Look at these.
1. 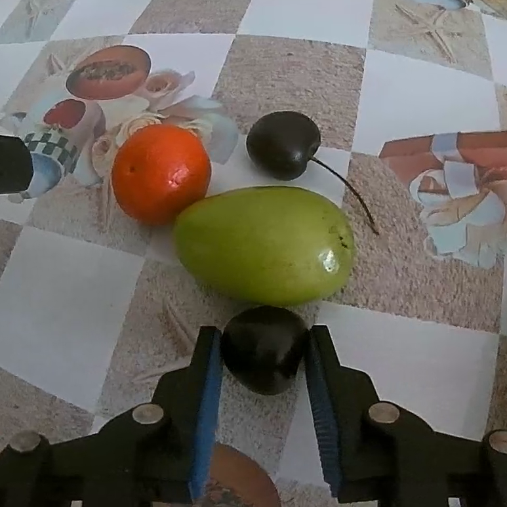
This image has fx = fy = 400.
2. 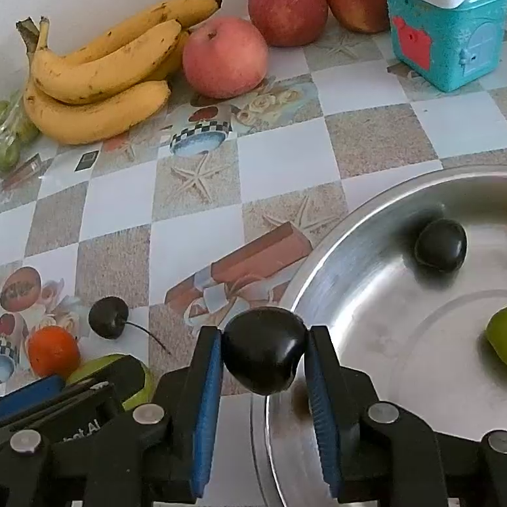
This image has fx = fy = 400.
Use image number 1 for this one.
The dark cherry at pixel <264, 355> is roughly 2.3 centimetres across.
